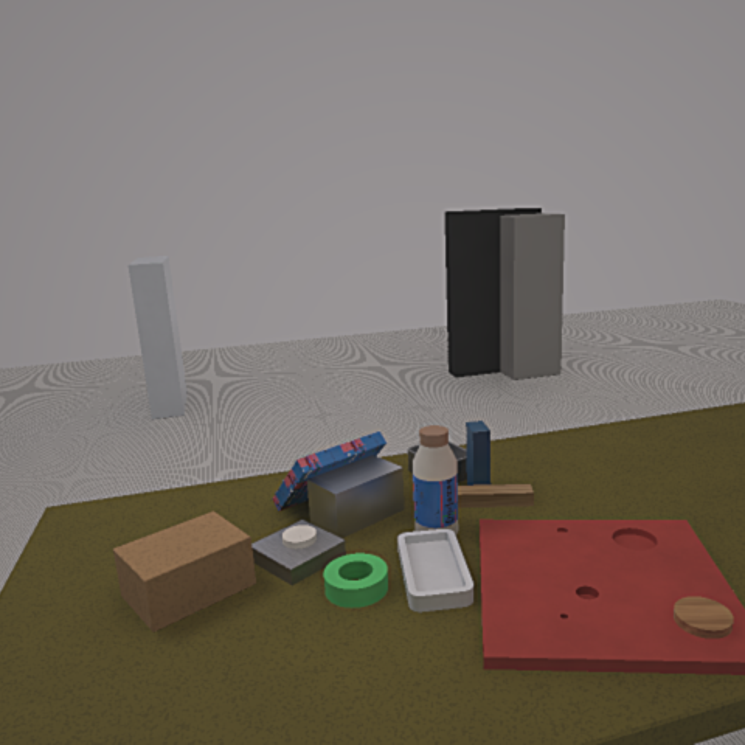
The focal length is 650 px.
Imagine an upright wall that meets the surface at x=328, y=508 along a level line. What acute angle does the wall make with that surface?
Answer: Approx. 0 degrees
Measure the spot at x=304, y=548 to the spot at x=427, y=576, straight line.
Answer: Approx. 12.6 centimeters
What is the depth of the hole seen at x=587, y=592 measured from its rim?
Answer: Approx. 0.8 centimeters
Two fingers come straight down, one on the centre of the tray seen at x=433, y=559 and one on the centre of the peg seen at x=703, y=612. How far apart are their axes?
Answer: Approx. 23.5 centimeters
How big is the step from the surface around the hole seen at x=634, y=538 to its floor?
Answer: Approx. 0.7 centimeters
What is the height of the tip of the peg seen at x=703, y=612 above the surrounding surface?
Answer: Approx. 0.8 centimeters
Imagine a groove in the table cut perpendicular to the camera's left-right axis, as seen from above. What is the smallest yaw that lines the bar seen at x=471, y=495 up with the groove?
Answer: Approx. 84 degrees
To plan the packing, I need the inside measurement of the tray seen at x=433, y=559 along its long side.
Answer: Approx. 9.7 centimeters
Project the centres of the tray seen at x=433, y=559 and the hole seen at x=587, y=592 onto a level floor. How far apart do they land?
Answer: Approx. 14.3 centimeters
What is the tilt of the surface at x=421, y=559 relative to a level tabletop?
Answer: Approx. 0 degrees
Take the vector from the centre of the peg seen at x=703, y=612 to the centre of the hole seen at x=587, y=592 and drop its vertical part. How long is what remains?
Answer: Approx. 9.3 centimeters
